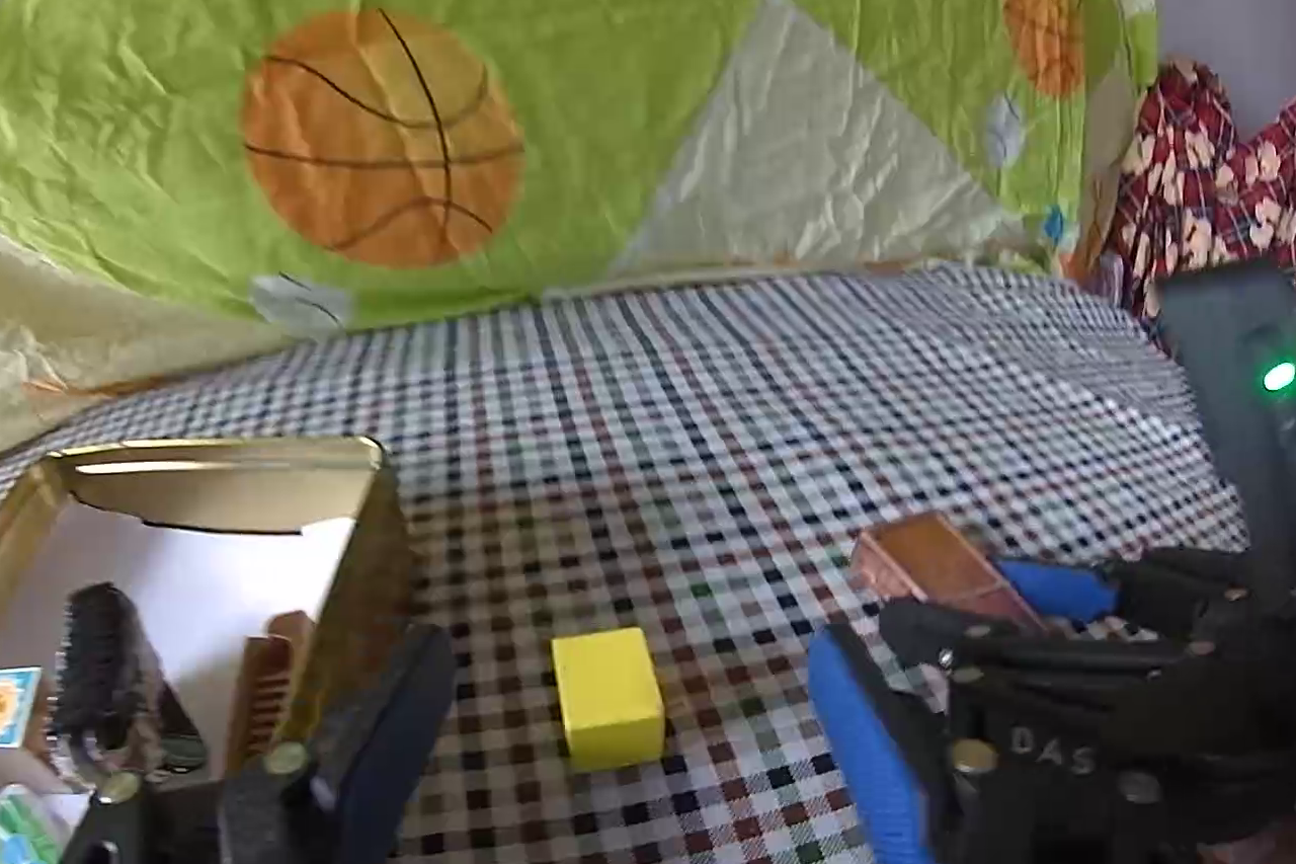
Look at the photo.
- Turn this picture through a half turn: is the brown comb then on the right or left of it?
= right
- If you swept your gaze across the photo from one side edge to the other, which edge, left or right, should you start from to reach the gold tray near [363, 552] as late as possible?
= right
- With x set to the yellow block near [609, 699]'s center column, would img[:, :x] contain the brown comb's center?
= yes
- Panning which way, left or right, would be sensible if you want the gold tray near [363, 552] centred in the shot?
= left
